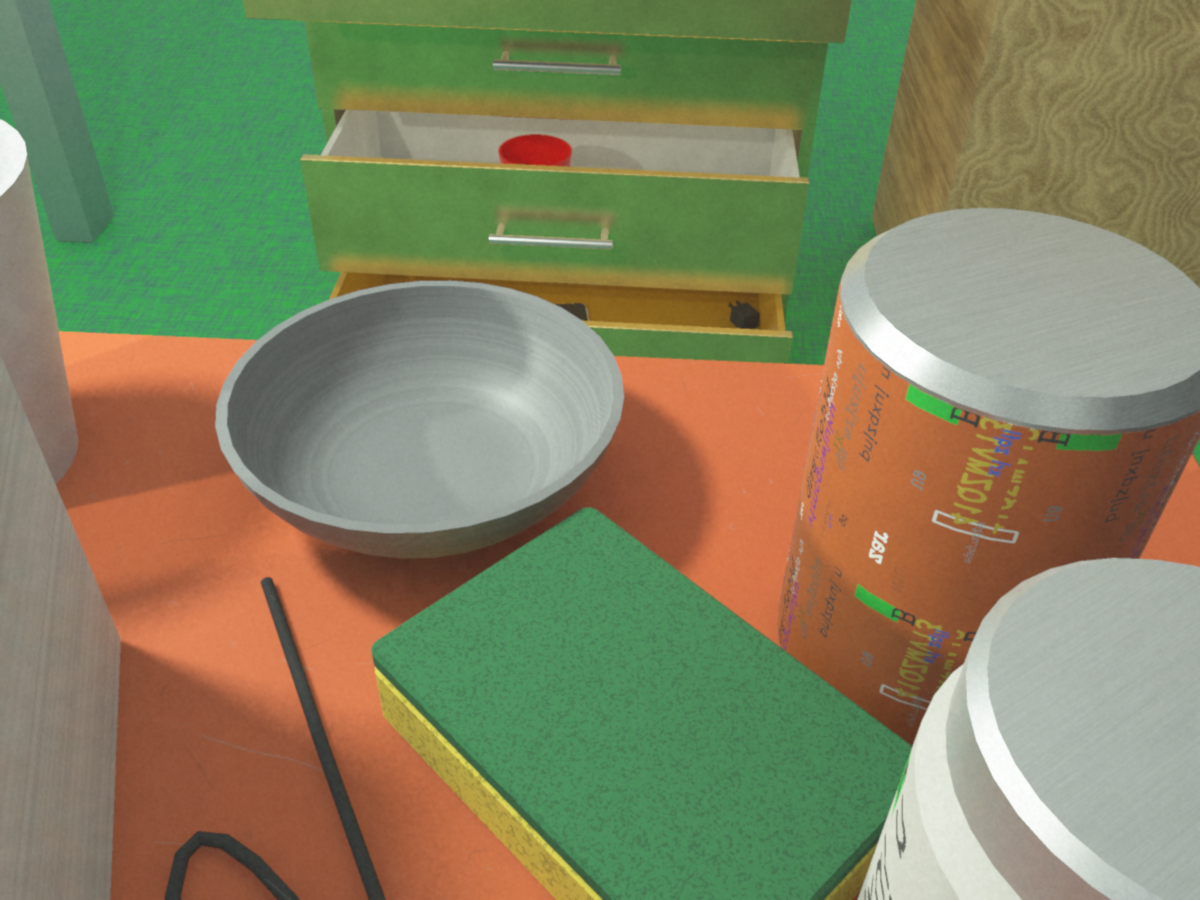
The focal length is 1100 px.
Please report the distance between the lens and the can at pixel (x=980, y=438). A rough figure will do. Approximately 195 mm.
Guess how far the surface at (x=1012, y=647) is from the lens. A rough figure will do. It's about 134 mm away.
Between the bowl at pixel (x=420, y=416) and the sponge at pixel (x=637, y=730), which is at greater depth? The farther one is the bowl.
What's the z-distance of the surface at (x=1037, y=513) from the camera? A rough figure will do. Its depth is about 201 mm.
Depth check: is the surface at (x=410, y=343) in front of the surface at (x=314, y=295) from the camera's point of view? yes
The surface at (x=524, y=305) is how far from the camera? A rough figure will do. It's about 346 mm away.
